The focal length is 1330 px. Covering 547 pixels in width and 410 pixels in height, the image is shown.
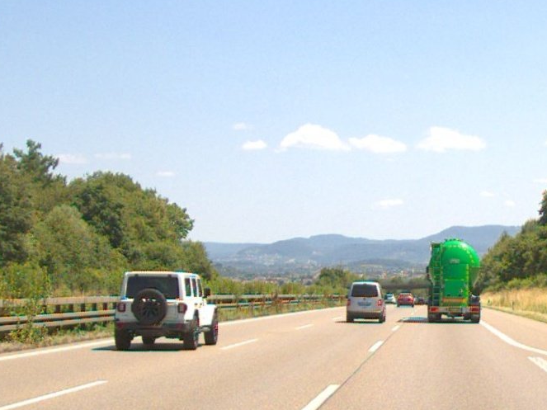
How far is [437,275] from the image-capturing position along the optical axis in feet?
207

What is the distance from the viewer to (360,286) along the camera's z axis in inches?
2383

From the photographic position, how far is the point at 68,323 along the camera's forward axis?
37.9 metres

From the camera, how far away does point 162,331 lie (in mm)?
30140

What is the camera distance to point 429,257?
63197 millimetres

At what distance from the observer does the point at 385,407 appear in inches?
681

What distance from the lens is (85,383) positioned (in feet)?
71.7

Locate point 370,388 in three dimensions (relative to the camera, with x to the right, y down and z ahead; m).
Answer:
(1.51, 2.74, 20.79)

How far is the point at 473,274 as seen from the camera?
63.1 m

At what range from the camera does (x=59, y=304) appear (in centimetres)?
3775
